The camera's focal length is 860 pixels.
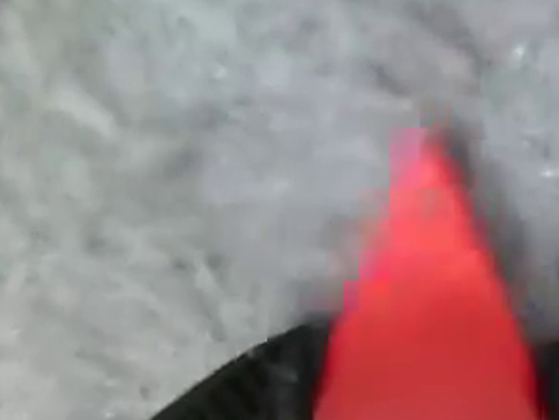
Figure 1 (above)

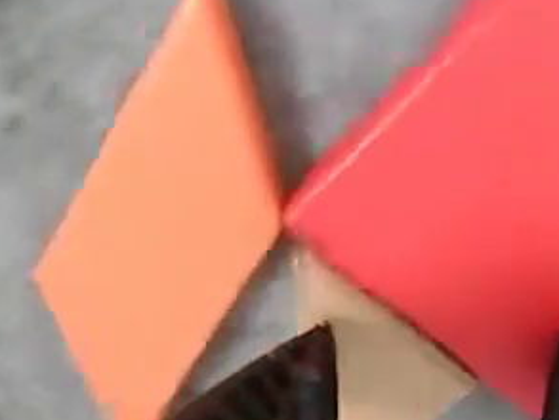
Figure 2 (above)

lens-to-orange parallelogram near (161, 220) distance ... 0.124 m
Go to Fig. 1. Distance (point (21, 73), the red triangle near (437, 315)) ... 0.057 m
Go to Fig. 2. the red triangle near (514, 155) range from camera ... 0.110 m
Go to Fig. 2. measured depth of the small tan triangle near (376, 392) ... 0.132 m
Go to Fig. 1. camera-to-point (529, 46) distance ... 0.091 m
